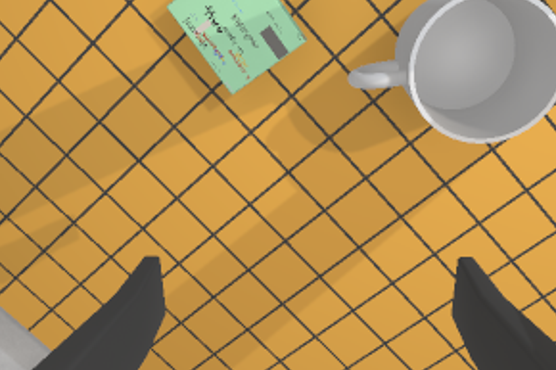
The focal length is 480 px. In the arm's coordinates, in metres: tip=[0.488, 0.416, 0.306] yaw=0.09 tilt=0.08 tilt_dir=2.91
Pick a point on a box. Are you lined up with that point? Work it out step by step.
Box: pixel (236, 22)
Where the gripper would land: (331, 107)
Error right in the image: about -0.070 m
Error up in the image: about 0.068 m
Image right, in the arm's axes = (cos(yaw), sin(yaw)) = (cos(0.09), sin(0.09)) = (0.996, 0.090)
Image up, in the arm's axes = (-sin(yaw), cos(yaw)) = (-0.090, 0.996)
Move = error right * image right + error up * image up = -0.070 * (0.996, 0.090) + 0.068 * (-0.090, 0.996) = (-0.076, 0.061) m
New position = tip + move = (0.488, 0.416) + (-0.076, 0.061) = (0.412, 0.477) m
Length of the move = sqrt((-0.076)^2 + 0.061^2) = 0.097 m
Lined up (within 0.02 m)? 0.097 >= 0.02, so no
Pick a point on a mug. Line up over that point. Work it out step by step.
Mug: pixel (478, 64)
Where the gripper would land: (331, 107)
Error right in the image: about 0.111 m
Error up in the image: about 0.036 m
Image right, in the arm's axes = (cos(yaw), sin(yaw)) = (cos(0.09), sin(0.09)) = (0.996, 0.090)
Image up, in the arm's axes = (-sin(yaw), cos(yaw)) = (-0.090, 0.996)
Move = error right * image right + error up * image up = 0.111 * (0.996, 0.090) + 0.036 * (-0.090, 0.996) = (0.107, 0.046) m
New position = tip + move = (0.488, 0.416) + (0.107, 0.046) = (0.595, 0.462) m
Length of the move = sqrt(0.107^2 + 0.046^2) = 0.116 m
Already lined up (within 0.02 m)? 0.116 >= 0.02, so no
